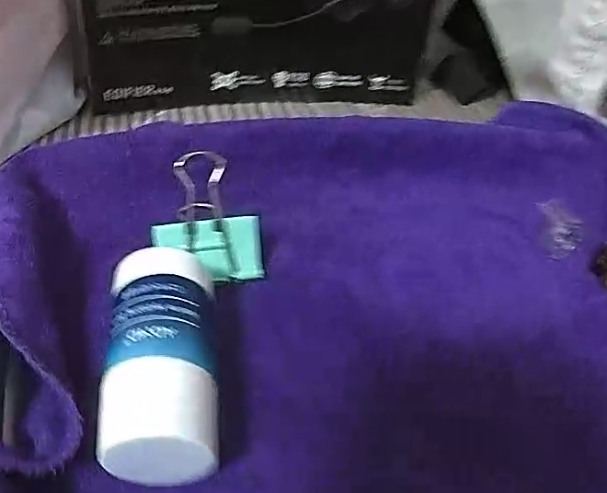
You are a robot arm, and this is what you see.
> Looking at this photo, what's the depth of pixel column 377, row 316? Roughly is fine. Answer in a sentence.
Pixel column 377, row 316 has a depth from the camera of 9 inches.
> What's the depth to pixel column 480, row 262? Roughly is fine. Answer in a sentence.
The range from the camera to pixel column 480, row 262 is 10 inches.
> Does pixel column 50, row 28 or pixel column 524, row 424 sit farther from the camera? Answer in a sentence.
Between pixel column 50, row 28 and pixel column 524, row 424, the greater distance from the camera belongs to pixel column 50, row 28.
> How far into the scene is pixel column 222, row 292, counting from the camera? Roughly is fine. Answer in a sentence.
From the lens, pixel column 222, row 292 is about 9 inches away.
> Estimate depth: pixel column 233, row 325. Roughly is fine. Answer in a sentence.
Pixel column 233, row 325 has a depth from the camera of 9 inches.
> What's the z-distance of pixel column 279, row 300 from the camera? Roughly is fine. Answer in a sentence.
As far as I can tell, pixel column 279, row 300 is 9 inches from the camera.
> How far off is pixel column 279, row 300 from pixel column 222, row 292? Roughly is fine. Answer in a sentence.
In the real scene, pixel column 222, row 292 and pixel column 279, row 300 are separated by 1 inch, point to point.
